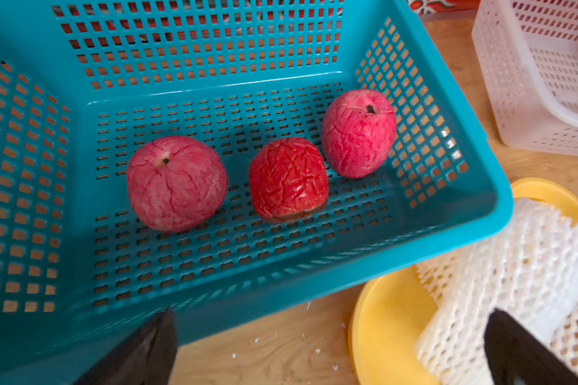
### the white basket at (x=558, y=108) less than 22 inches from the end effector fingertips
Yes.

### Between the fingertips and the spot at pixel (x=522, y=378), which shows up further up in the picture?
The fingertips.

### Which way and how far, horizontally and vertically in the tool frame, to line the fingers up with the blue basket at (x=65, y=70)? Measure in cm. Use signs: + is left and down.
(23.4, -2.4)

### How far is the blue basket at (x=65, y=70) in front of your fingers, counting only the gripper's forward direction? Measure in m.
0.211

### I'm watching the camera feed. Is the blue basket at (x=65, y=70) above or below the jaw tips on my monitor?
Above.

